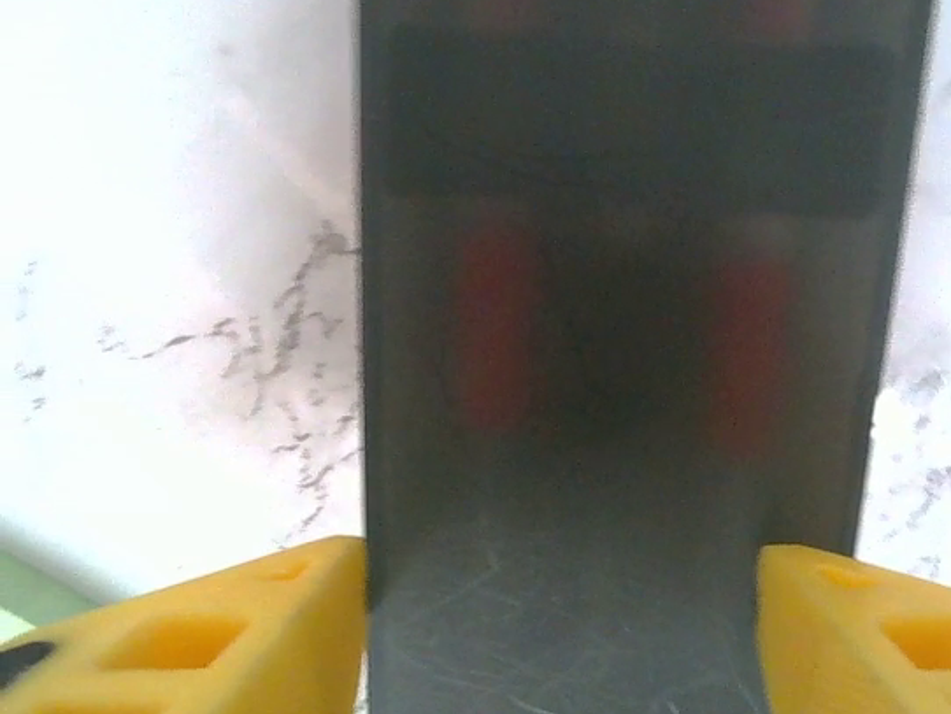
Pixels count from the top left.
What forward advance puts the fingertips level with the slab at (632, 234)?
0.6 inches
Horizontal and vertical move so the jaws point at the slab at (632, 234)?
0.3 inches right, 1.7 inches up
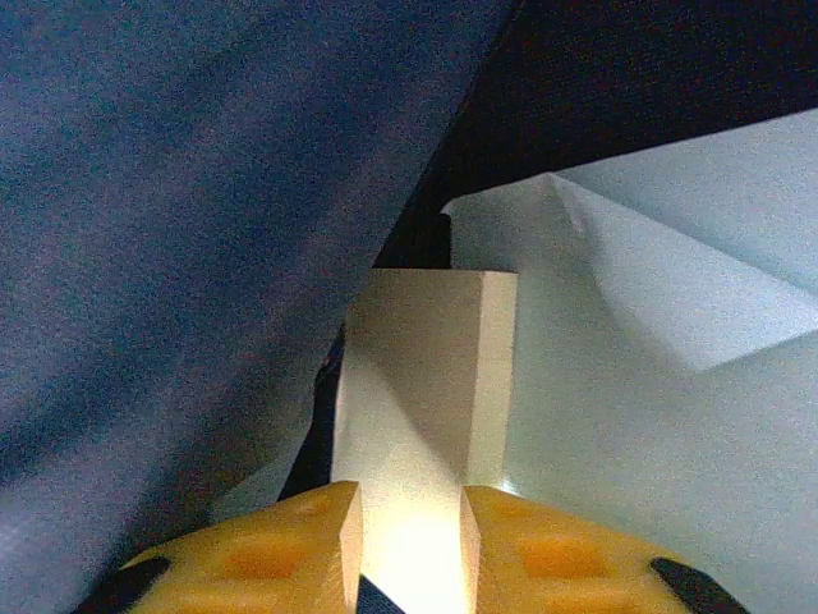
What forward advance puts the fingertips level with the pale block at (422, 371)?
1.0 inches
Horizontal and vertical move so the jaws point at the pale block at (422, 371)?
0.1 inches right, 0.5 inches up
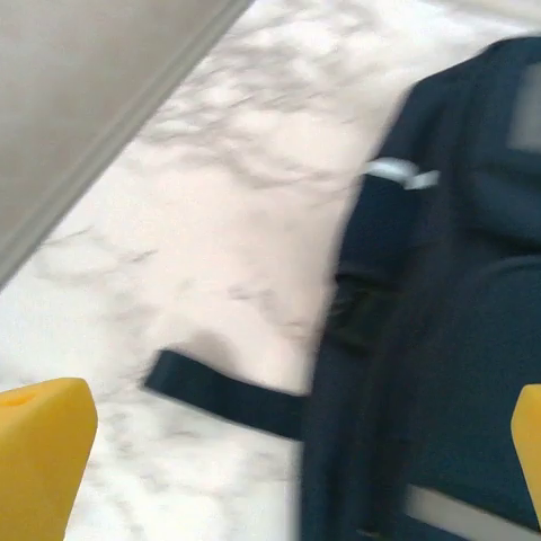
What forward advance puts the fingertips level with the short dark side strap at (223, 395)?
4.6 inches
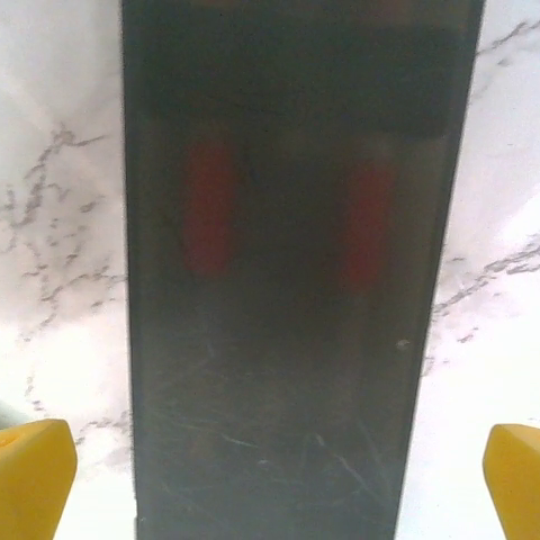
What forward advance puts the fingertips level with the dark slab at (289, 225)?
1.6 inches
